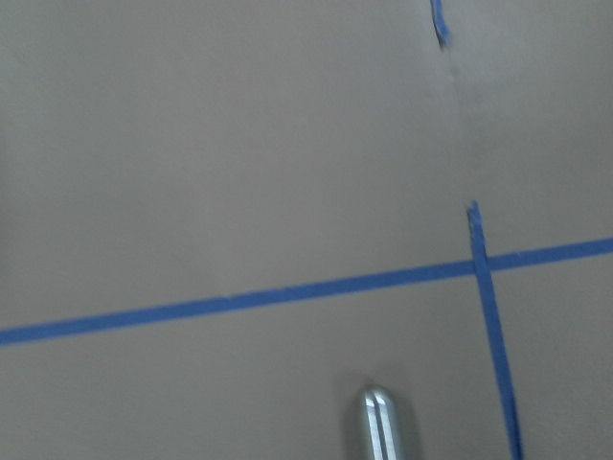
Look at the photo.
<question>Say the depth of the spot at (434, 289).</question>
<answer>29.1 centimetres.</answer>
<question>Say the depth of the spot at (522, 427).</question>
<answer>28.4 centimetres.</answer>
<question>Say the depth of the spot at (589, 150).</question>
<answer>30.1 centimetres.</answer>
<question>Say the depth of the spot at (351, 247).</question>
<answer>29.2 centimetres.</answer>
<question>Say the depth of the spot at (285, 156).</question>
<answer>29.6 centimetres.</answer>
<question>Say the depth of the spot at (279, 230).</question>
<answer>29.1 centimetres.</answer>
